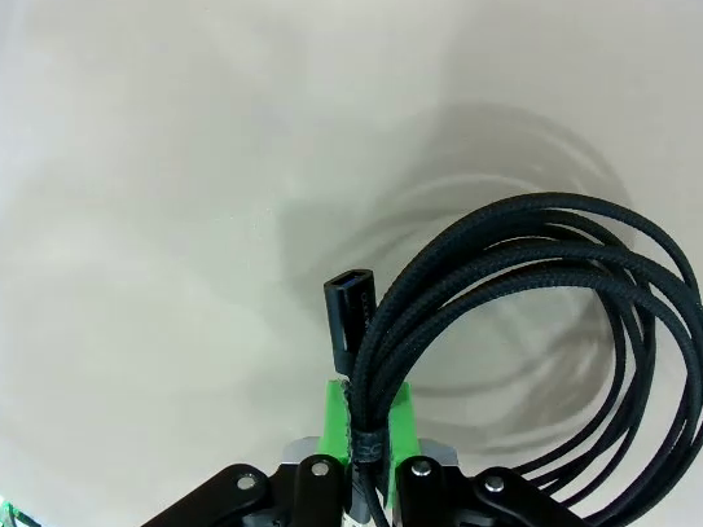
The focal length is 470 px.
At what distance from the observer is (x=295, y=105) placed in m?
0.14

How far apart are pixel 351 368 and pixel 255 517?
0.06 meters

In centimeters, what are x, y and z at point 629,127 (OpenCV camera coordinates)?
(8.9, -4.4, 12.7)

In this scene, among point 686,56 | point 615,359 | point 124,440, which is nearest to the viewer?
point 686,56

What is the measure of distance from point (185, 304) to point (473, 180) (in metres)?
0.11

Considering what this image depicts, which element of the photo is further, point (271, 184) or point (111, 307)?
point (111, 307)

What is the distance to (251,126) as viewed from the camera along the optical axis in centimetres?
13.9

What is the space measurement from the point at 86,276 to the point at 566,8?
19.6 cm

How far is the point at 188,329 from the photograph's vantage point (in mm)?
172

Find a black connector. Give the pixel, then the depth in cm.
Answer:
(345, 319), 13.2 cm

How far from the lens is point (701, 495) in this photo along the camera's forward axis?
198 mm

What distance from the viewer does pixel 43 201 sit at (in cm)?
15.5

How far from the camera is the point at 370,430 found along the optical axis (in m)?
0.13

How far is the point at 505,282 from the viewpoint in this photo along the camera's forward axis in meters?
0.11

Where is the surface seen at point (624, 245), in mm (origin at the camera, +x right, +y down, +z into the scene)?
(94, -7, 142)

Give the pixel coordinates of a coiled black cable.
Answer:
(562, 339)

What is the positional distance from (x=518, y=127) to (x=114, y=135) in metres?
0.13

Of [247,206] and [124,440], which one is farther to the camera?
[124,440]

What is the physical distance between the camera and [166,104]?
0.452 feet
